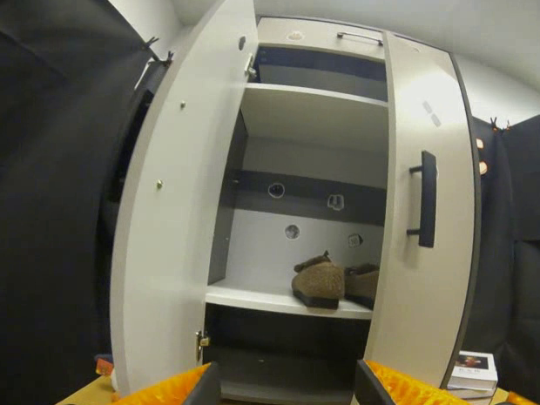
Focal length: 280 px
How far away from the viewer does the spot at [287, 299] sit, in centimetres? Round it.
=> That's 49 cm.
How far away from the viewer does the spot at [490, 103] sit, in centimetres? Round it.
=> That's 129 cm.
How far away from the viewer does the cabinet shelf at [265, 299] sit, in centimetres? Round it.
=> That's 47 cm.
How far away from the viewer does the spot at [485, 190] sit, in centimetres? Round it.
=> That's 111 cm.
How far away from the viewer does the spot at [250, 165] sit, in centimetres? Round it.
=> That's 76 cm.
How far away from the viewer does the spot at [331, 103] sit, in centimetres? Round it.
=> That's 53 cm.
